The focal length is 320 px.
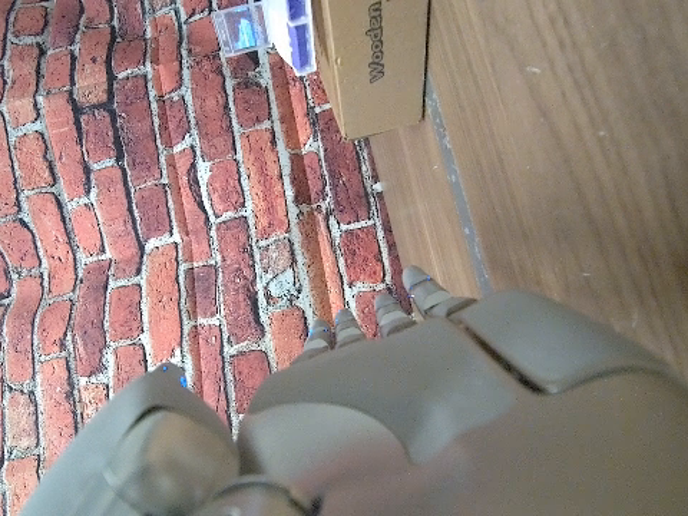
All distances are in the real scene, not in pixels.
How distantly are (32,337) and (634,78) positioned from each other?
74.9 cm

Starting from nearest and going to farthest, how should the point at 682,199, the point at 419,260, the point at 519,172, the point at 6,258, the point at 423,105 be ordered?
the point at 682,199 < the point at 519,172 < the point at 423,105 < the point at 419,260 < the point at 6,258

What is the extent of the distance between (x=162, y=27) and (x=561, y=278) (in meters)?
0.743

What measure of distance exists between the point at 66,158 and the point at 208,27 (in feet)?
1.108

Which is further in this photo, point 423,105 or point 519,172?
point 423,105

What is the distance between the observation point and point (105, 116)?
0.524 m

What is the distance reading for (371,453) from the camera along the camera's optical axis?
0.052 metres

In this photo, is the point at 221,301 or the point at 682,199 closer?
the point at 682,199

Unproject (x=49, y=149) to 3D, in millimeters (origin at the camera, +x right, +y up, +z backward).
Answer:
(-526, 178, -517)

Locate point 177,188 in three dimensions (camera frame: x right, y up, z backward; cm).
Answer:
(-28.9, 11.0, -52.3)

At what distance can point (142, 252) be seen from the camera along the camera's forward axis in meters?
0.519

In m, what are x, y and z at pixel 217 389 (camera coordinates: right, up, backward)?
(-0.195, -0.184, -0.463)

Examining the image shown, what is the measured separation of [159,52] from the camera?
560mm

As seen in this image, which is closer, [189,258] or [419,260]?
[419,260]

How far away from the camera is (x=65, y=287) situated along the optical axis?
1.685 feet

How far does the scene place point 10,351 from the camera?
48.5cm

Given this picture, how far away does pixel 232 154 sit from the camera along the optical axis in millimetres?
524

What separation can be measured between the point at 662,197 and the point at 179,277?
547 mm

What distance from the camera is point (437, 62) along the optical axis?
0.231m

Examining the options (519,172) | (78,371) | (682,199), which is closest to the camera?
(682,199)

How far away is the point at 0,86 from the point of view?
52.7 centimetres

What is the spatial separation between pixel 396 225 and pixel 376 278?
0.263 ft

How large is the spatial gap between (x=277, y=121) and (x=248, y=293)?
10.70 inches
